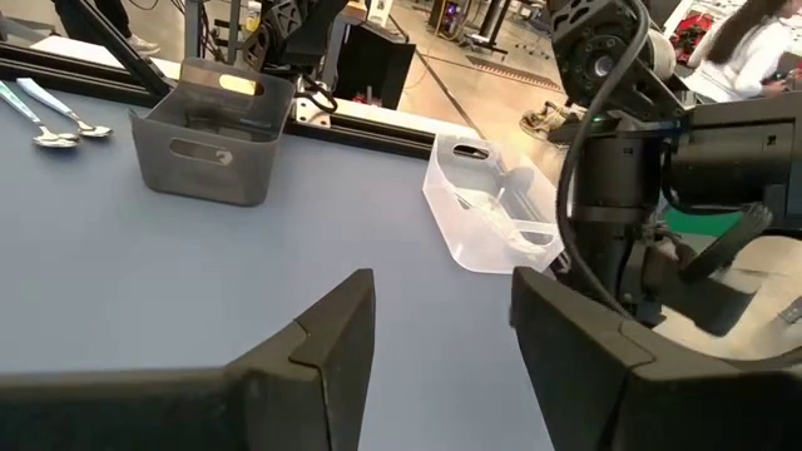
does the dark grey bin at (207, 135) fall within 200 millimetres of gripper tips
Answer in JSON.
=> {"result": false}
